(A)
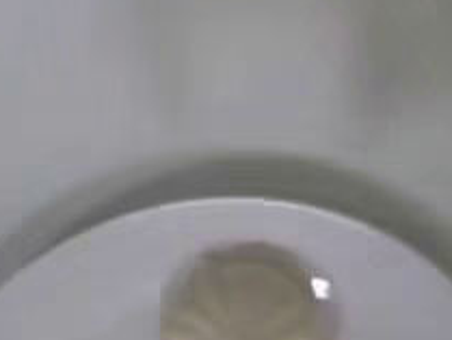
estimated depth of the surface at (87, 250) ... 321 mm
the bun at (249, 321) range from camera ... 334 mm
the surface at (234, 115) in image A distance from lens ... 350 mm
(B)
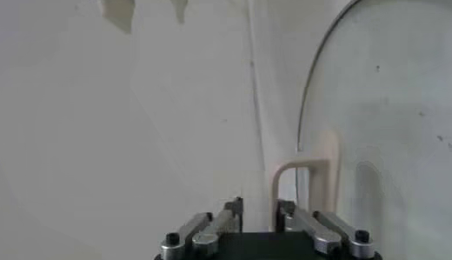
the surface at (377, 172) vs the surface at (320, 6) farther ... The surface at (320, 6)
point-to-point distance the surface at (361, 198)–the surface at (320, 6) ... 181 mm
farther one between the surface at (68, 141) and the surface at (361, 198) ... The surface at (68, 141)
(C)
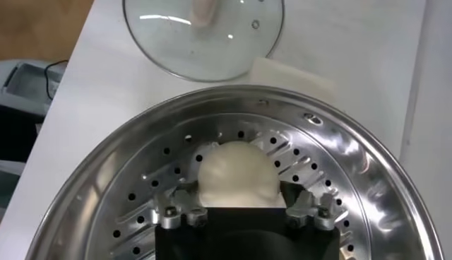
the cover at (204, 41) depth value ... 410 mm
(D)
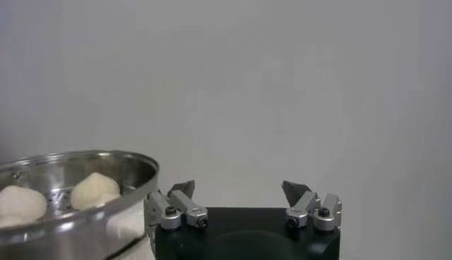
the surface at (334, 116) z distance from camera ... 458 mm
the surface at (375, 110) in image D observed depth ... 431 mm
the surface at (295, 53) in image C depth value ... 428 mm
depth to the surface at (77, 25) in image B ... 551 mm
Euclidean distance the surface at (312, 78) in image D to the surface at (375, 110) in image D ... 130 mm
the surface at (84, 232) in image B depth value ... 624 mm
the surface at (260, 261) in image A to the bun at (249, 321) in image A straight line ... 30 mm
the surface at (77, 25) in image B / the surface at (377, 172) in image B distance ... 566 mm
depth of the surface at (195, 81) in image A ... 352 mm
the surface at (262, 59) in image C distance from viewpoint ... 418 mm
